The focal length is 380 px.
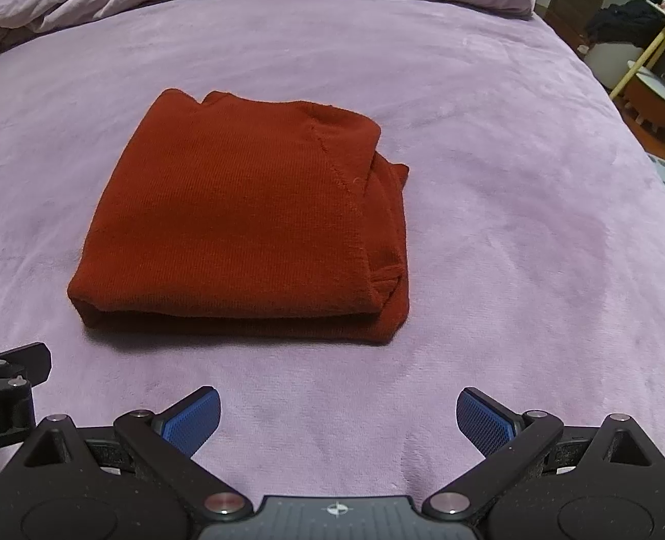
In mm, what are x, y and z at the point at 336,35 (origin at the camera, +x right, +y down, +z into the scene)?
(6, -366, 515)

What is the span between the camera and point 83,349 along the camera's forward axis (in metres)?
0.23

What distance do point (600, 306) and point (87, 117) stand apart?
607mm

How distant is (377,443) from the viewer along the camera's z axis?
0.682 ft

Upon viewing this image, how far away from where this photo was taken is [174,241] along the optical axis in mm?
227

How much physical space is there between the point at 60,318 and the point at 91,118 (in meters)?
0.30

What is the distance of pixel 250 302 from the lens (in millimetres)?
222

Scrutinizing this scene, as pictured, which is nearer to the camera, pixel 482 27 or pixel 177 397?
pixel 177 397

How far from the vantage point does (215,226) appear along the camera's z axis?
23.3 centimetres

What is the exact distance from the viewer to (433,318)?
25.8cm

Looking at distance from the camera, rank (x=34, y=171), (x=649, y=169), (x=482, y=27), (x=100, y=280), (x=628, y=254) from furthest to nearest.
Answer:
(x=482, y=27), (x=649, y=169), (x=34, y=171), (x=628, y=254), (x=100, y=280)

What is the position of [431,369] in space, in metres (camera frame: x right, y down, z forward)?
(0.065, 0.064, 0.236)

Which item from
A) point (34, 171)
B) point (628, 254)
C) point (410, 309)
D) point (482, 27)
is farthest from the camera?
point (482, 27)

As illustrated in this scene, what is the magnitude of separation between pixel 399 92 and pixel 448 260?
9.65 inches

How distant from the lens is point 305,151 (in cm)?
28.0

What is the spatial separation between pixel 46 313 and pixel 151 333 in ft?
0.35

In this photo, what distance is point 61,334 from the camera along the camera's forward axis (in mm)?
236

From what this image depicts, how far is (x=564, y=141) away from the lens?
0.39 meters

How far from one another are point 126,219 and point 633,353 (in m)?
0.40

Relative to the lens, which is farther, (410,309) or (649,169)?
(649,169)

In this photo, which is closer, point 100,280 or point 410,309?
point 100,280

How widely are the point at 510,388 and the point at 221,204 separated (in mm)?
225

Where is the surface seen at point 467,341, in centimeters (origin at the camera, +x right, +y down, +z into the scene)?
(9.3, 4.8, 24.8)
